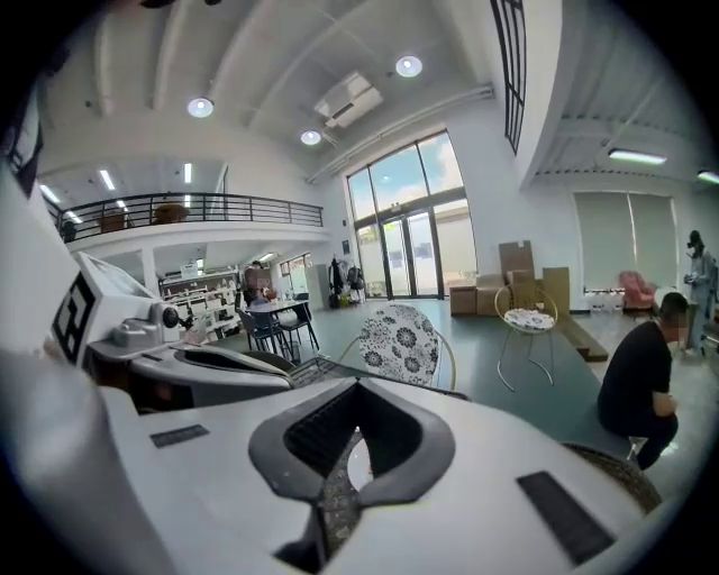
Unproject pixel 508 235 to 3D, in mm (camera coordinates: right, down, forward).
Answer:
(2907, -1128, 2606)

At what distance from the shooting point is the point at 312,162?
15.165 ft

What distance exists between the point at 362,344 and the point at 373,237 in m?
4.333

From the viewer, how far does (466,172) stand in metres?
2.816

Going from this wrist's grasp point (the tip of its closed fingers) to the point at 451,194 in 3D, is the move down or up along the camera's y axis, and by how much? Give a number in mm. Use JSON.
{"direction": "up", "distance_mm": 2307}

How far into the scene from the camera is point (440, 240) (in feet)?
12.288

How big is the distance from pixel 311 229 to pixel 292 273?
183.1 cm

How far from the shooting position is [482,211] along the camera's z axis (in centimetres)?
284.7

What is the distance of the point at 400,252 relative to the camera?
4.400 meters

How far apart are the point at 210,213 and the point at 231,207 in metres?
0.505

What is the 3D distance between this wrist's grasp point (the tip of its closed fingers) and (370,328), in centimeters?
72.9

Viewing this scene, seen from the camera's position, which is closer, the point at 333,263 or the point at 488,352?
the point at 488,352

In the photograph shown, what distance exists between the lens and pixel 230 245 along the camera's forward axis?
3296mm

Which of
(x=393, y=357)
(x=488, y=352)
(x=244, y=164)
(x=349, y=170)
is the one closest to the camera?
(x=393, y=357)

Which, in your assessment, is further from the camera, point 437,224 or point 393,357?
point 437,224

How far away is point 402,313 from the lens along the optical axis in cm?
75.4

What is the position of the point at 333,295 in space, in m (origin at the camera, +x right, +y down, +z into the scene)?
(-0.755, 0.089, 4.818)

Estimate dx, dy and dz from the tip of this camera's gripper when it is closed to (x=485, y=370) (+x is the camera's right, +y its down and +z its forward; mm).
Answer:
(1139, 639, 1136)

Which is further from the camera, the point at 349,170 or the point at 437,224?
the point at 349,170

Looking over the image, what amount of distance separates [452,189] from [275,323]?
4.427 metres

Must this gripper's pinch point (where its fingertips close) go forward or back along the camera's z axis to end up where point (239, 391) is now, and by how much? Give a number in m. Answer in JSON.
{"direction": "back", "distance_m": 0.028}

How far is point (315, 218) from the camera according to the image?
194.83 inches

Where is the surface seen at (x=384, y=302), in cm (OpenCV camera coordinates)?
(67.3, 26.3, 449.0)

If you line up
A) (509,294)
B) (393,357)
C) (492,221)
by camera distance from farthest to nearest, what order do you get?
(492,221)
(509,294)
(393,357)

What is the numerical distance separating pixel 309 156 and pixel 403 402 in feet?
21.170

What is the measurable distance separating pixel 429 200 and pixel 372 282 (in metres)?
2.712

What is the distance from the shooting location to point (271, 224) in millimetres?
3791
